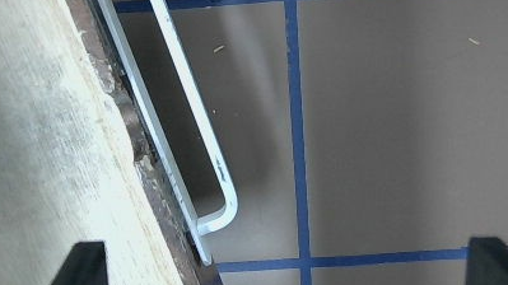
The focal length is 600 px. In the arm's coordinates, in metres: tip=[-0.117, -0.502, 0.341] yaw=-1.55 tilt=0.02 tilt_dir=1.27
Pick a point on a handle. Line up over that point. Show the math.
Handle: pixel (200, 225)
Going straight down, the gripper lands at: (275, 71)
Error right in the image ~ -0.047 m
Error up in the image ~ -0.073 m
Image right, in the arm's axes = (cos(yaw), sin(yaw)) = (cos(-1.55), sin(-1.55)) = (0.021, -1.000)
Image up, in the arm's axes = (-sin(yaw), cos(yaw)) = (1.000, 0.021)
Move = error right * image right + error up * image up = -0.047 * (0.021, -1.000) + (-0.073) * (1.000, 0.021) = (-0.074, 0.045) m
New position = tip + move = (-0.117, -0.502) + (-0.074, 0.045) = (-0.191, -0.457) m
Length of the move = sqrt((-0.074)**2 + 0.045**2) = 0.087 m
Lined up before the move (within 0.02 m)? 0.087 >= 0.02, so no
